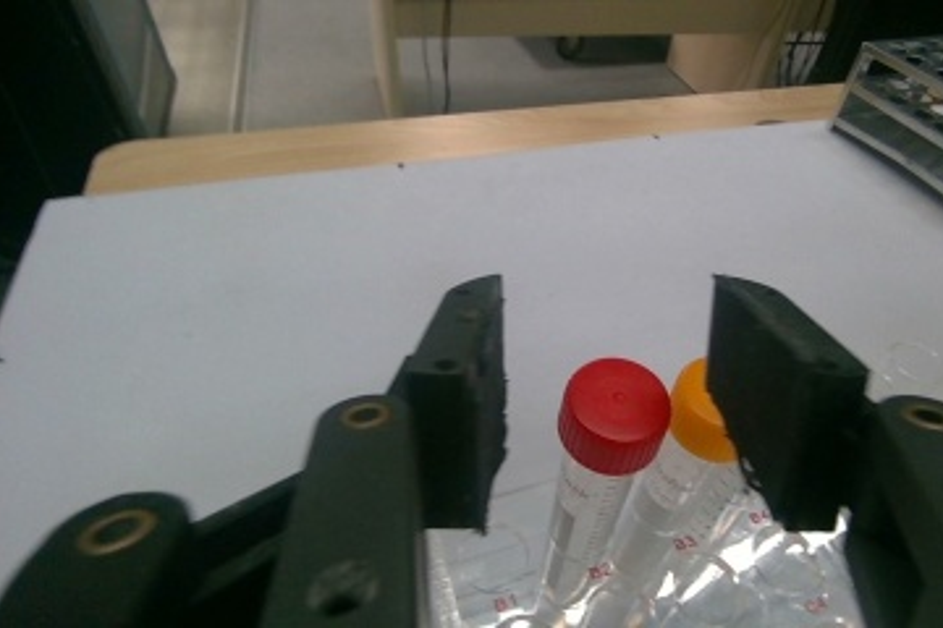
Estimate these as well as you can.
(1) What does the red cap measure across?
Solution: 1.9 cm.
